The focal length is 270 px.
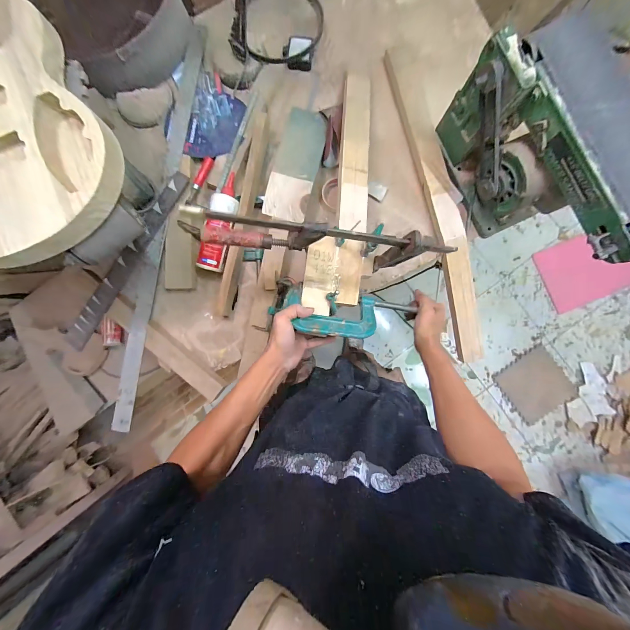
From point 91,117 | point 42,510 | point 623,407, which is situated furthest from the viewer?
point 623,407

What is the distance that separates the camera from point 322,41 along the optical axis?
0.697 meters

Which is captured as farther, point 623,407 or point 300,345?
point 623,407

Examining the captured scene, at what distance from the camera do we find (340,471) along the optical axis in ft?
0.787

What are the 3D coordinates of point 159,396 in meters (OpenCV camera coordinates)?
(-0.790, 0.413, 1.363)

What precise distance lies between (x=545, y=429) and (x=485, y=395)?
34.3 centimetres

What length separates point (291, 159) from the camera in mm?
651

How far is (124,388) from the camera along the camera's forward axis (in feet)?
2.139

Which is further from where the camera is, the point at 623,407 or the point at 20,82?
the point at 623,407

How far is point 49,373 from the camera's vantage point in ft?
3.478

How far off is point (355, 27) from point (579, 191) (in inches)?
26.30

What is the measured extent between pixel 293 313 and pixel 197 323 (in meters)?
0.375

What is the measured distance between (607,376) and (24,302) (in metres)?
2.644

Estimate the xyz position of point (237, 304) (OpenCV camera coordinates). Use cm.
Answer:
(-20.3, -2.8, 69.9)

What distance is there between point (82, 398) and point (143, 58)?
1147mm

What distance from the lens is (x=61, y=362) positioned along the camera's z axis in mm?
1063

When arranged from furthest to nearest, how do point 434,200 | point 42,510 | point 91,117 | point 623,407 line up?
1. point 623,407
2. point 42,510
3. point 434,200
4. point 91,117

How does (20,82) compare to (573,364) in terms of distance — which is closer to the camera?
(20,82)

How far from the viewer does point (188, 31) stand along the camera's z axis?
2.256 feet

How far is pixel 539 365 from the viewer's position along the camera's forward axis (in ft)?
4.326

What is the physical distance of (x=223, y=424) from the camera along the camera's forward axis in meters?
0.380

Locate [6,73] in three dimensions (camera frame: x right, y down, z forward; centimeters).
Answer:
(-46.8, -36.7, 40.7)

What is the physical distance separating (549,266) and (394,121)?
114.1 cm
